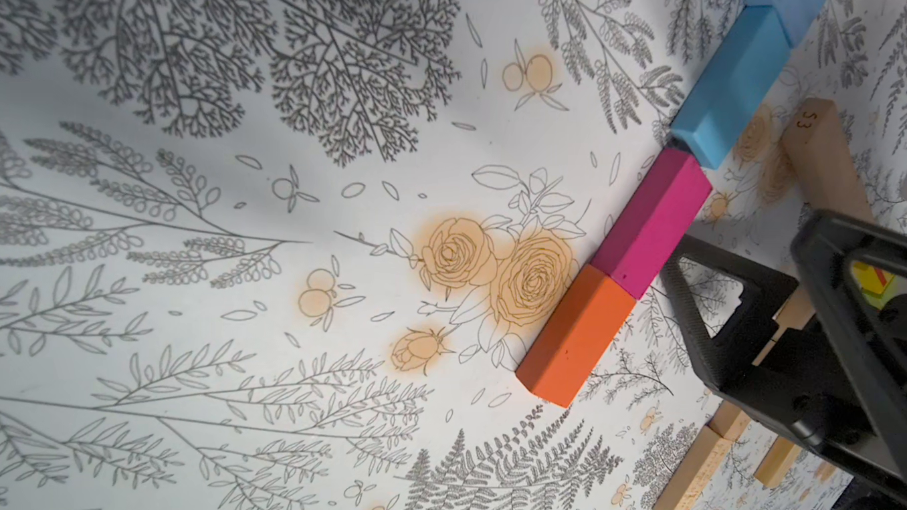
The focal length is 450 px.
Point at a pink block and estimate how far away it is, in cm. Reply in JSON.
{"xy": [675, 190], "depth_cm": 19.7}
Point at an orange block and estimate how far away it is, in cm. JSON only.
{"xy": [590, 315], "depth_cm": 20.0}
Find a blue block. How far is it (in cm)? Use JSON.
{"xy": [742, 73], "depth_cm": 19.2}
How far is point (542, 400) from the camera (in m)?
0.231
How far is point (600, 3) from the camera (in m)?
0.160
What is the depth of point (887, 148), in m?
0.313
